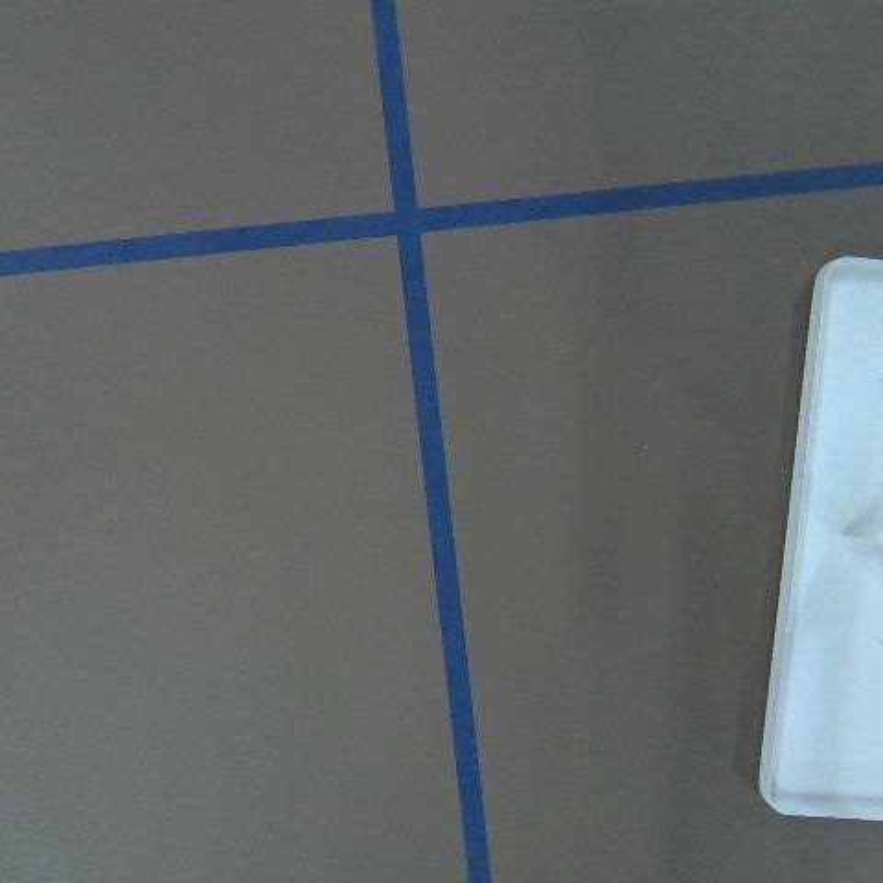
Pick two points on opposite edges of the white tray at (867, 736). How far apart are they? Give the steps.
True size ≈ 24.4 cm
Opposite edges: (865, 260), (865, 817)
Size in the image = 817 − 260 = 557 px
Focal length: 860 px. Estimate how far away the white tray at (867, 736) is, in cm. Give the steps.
Depth = focal length × true size ÷ size in the image = 860 × 24.4 ÷ 557 = 37.7 cm
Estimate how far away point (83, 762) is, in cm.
36.5
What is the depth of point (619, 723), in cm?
37.4
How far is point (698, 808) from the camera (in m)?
0.377
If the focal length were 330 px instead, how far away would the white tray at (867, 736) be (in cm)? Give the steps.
Depth = focal length × true size ÷ size in the image = 330 × 24.4 ÷ 557 = 14.5 cm
